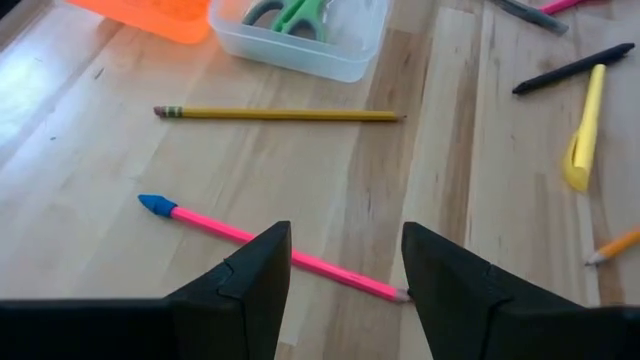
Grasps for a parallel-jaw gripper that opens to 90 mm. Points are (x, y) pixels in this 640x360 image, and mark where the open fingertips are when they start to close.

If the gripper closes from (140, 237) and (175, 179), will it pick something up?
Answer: Yes

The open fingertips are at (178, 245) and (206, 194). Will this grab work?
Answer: Yes

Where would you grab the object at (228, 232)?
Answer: [[181, 240], [205, 199]]

